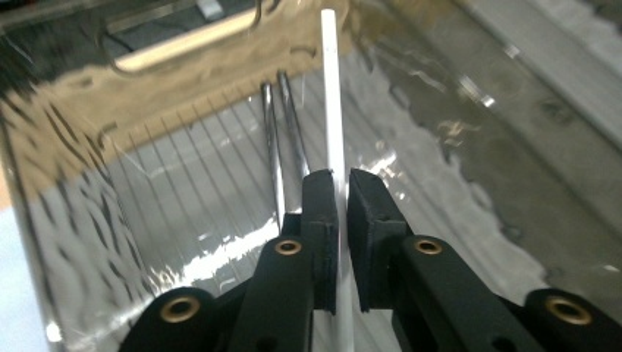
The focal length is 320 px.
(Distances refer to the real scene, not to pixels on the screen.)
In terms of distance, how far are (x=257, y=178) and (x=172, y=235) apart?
54 mm

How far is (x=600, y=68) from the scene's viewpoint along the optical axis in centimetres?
22.1

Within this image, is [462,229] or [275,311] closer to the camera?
[275,311]

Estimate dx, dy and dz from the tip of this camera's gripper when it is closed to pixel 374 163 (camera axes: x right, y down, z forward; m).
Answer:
(0.028, -0.015, 0.074)

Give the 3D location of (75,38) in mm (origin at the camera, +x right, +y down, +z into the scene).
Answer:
(-108, -63, 144)

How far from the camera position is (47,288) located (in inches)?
3.40

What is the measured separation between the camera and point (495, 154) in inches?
7.49

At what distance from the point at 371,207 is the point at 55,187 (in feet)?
0.382

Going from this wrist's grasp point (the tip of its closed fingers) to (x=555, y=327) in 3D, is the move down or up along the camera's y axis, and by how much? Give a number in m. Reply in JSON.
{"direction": "down", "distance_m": 0.017}

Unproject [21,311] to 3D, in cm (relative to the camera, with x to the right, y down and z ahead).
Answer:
(-13.6, 6.4, 14.9)

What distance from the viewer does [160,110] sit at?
197mm

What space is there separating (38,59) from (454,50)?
19.1cm

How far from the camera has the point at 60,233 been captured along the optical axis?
10.5cm

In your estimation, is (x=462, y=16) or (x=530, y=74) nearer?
(x=462, y=16)

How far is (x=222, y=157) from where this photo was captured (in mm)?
187

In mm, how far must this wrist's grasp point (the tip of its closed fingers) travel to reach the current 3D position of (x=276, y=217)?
67

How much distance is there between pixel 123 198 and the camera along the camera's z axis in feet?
0.576

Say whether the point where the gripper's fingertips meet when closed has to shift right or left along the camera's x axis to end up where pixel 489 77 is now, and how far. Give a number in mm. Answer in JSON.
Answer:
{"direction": "right", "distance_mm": 69}

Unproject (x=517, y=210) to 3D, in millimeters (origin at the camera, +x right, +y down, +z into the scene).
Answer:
(117, 19, 180)

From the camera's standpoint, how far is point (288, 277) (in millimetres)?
60

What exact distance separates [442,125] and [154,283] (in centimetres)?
18.7

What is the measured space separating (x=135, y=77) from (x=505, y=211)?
0.221 m

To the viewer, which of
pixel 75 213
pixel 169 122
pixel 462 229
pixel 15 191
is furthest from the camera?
pixel 169 122

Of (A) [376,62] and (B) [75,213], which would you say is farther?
(A) [376,62]

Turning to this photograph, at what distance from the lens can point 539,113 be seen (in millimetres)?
128

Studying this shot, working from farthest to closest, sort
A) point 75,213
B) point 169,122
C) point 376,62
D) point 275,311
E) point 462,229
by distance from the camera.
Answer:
point 376,62 → point 169,122 → point 462,229 → point 75,213 → point 275,311

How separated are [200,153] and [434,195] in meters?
0.137
